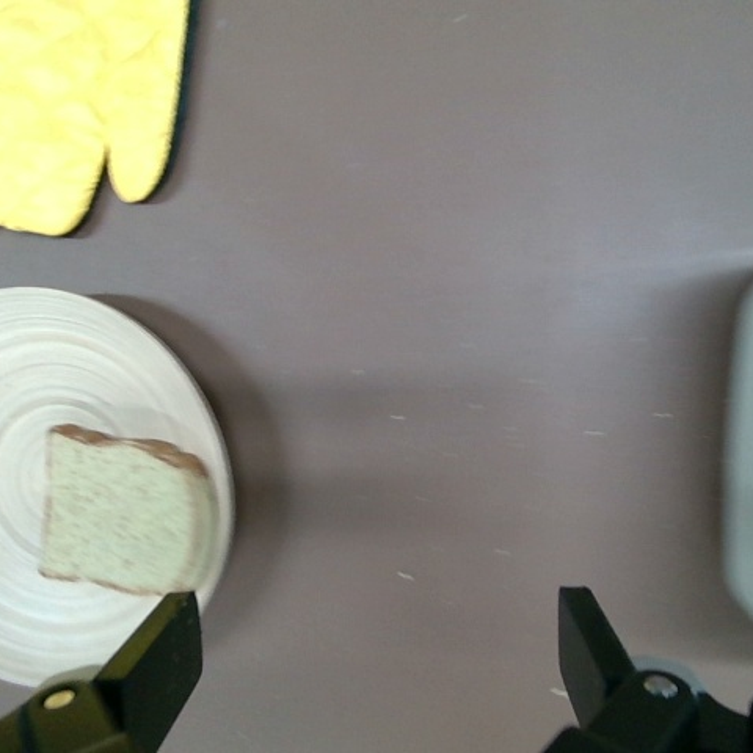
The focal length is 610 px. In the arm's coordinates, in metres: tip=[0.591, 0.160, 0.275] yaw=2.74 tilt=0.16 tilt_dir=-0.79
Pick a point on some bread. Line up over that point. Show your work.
Bread: pixel (127, 526)
Going straight down, the gripper lands at: (459, 439)
Error right in the image ≈ -0.244 m
Error up in the image ≈ -0.061 m
Image right, in the arm's axes = (cos(yaw), sin(yaw)) = (cos(2.74), sin(2.74)) = (-0.920, 0.391)
Image up, in the arm's axes = (-sin(yaw), cos(yaw)) = (-0.391, -0.920)
Move = error right × image right + error up × image up = -0.244 × (-0.920, 0.391) + (-0.061) × (-0.391, -0.920) = (0.248, -0.039) m
Goal = tip + move = (0.591, 0.160) + (0.248, -0.039) = (0.839, 0.121) m
Distance to move = √(0.248² + (-0.039)²) = 0.251 m
Lined up before moving (within 0.02 m)? 0.251 ≥ 0.02, so no
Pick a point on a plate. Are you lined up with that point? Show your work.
Plate: pixel (16, 361)
Going straight down, the gripper lands at: (459, 439)
Error right in the image ≈ -0.335 m
Error up in the image ≈ 0.061 m
Image right, in the arm's axes = (cos(yaw), sin(yaw)) = (cos(2.74), sin(2.74)) = (-0.920, 0.391)
Image up, in the arm's axes = (-sin(yaw), cos(yaw)) = (-0.391, -0.920)
Move = error right × image right + error up × image up = -0.335 × (-0.920, 0.391) + 0.061 × (-0.391, -0.920) = (0.284, -0.187) m
Goal = tip + move = (0.591, 0.160) + (0.284, -0.187) = (0.875, -0.027) m
Distance to move = √(0.284² + (-0.187)²) = 0.340 m
Lined up (within 0.02 m)? 0.340 ≥ 0.02, so no
